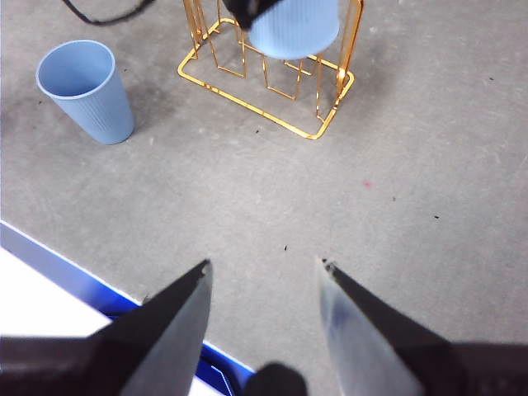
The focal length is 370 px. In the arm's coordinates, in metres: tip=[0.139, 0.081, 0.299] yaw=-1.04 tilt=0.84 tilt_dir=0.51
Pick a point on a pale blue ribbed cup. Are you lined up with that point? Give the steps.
Pale blue ribbed cup: pixel (77, 74)
Where the gripper would land if lowered straight down: (259, 353)
Error right in the image ~ -0.226 m
Error up in the image ~ 0.301 m
Image right, in the arm's axes = (cos(yaw), sin(yaw)) = (cos(-1.04), sin(-1.04)) = (0.506, -0.862)
Image up, in the arm's axes = (-sin(yaw), cos(yaw)) = (0.862, 0.506)
Move = error right * image right + error up * image up = -0.226 * (0.506, -0.862) + 0.301 * (0.862, 0.506) = (0.145, 0.347) m
Target = tip + move = (0.139, 0.081) + (0.145, 0.347) = (0.284, 0.428) m
Distance to move = sqrt(0.145**2 + 0.347**2) = 0.376 m
Lined up (within 0.02 m)? 0.376 >= 0.02, so no
